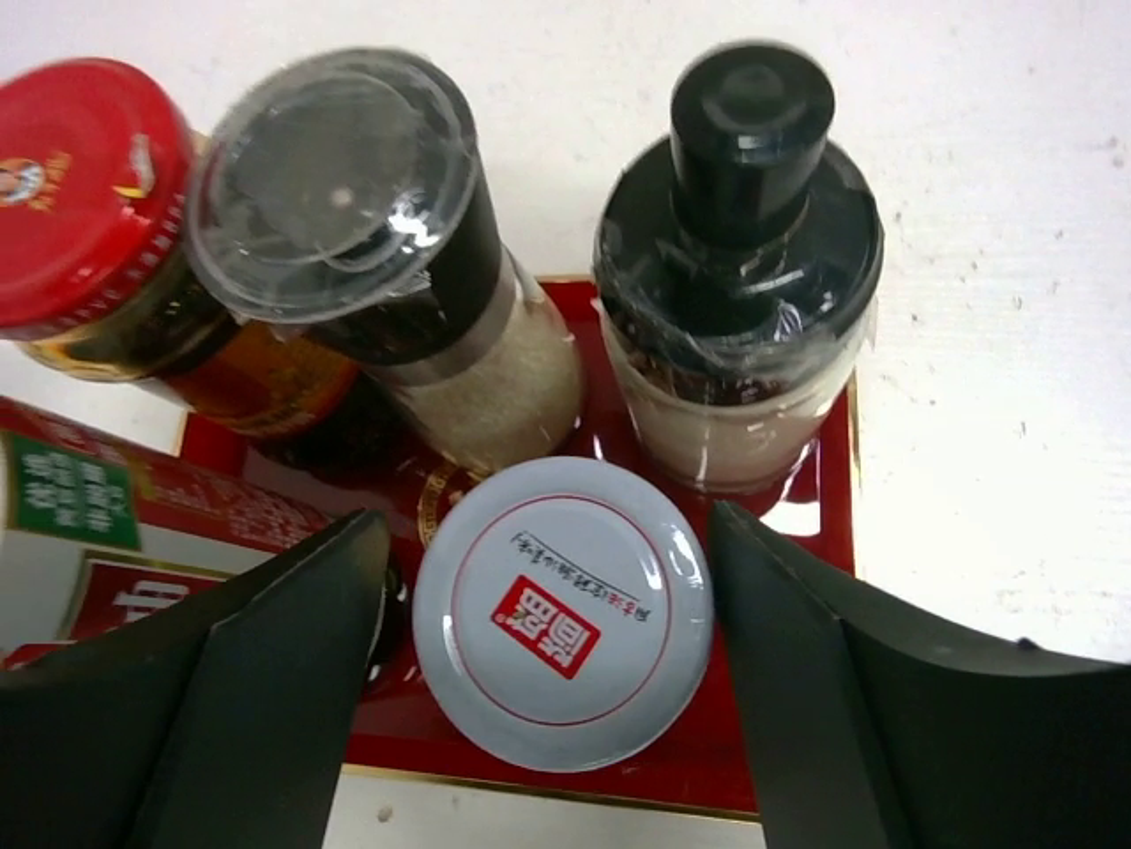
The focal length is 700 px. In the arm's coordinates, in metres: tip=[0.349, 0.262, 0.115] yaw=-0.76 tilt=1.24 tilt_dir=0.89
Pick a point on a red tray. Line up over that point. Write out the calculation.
Red tray: pixel (711, 752)
Spot straight below the gripper: (545, 520)
Error right in the picture ≈ 0.028 m
Error up in the picture ≈ -0.053 m
Picture right, in the arm's axes = (cos(yaw), sin(yaw)) = (cos(-0.76), sin(-0.76)) = (0.725, -0.689)
Picture up, in the arm's axes = (-sin(yaw), cos(yaw)) = (0.689, 0.725)
Move = error right · picture right + error up · picture up = 0.028 · (0.725, -0.689) + (-0.053) · (0.689, 0.725) = (-0.016, -0.058) m
New position = tip + move = (0.349, 0.262) + (-0.016, -0.058) = (0.333, 0.204) m
Length of the move = √((-0.016)² + (-0.058)²) = 0.060 m
Lined up already (within 0.02 m)? 0.060 ≥ 0.02, so no
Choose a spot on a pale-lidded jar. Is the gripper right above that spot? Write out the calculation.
Pale-lidded jar: pixel (562, 611)
Spot straight below the gripper: (545, 520)
Error right in the picture ≈ 0.004 m
Error up in the picture ≈ -0.019 m
Picture right, in the arm's axes = (cos(yaw), sin(yaw)) = (cos(-0.76), sin(-0.76)) = (0.725, -0.689)
Picture up, in the arm's axes = (-sin(yaw), cos(yaw)) = (0.689, 0.725)
Move = error right · picture right + error up · picture up = 0.004 · (0.725, -0.689) + (-0.019) · (0.689, 0.725) = (-0.010, -0.017) m
New position = tip + move = (0.349, 0.262) + (-0.010, -0.017) = (0.339, 0.245) m
Length of the move = √((-0.010)² + (-0.017)²) = 0.01972 m
Lined up (within 0.02 m)? 0.01972 < 0.02, so yes
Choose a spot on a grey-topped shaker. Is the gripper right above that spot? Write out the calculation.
Grey-topped shaker: pixel (336, 186)
Spot straight below the gripper: (545, 520)
Error right in the picture ≈ -0.030 m
Error up in the picture ≈ 0.056 m
Picture right, in the arm's axes = (cos(yaw), sin(yaw)) = (cos(-0.76), sin(-0.76)) = (0.725, -0.689)
Picture up, in the arm's axes = (-sin(yaw), cos(yaw)) = (0.689, 0.725)
Move = error right · picture right + error up · picture up = -0.030 · (0.725, -0.689) + 0.056 · (0.689, 0.725) = (0.017, 0.061) m
New position = tip + move = (0.349, 0.262) + (0.017, 0.061) = (0.366, 0.323) m
Length of the move = √(0.017² + 0.061²) = 0.063 m
Lined up (within 0.02 m)? 0.063 ≥ 0.02, so no
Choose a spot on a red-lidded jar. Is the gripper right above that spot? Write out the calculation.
Red-lidded jar: pixel (80, 195)
Spot straight below the gripper: (545, 520)
Error right in the picture ≈ -0.084 m
Error up in the picture ≈ 0.059 m
Picture right, in the arm's axes = (cos(yaw), sin(yaw)) = (cos(-0.76), sin(-0.76)) = (0.725, -0.689)
Picture up, in the arm's axes = (-sin(yaw), cos(yaw)) = (0.689, 0.725)
Move = error right · picture right + error up · picture up = -0.084 · (0.725, -0.689) + 0.059 · (0.689, 0.725) = (-0.020, 0.101) m
New position = tip + move = (0.349, 0.262) + (-0.020, 0.101) = (0.329, 0.363) m
Length of the move = √((-0.020)² + 0.101²) = 0.103 m
Lined up (within 0.02 m)? 0.103 ≥ 0.02, so no
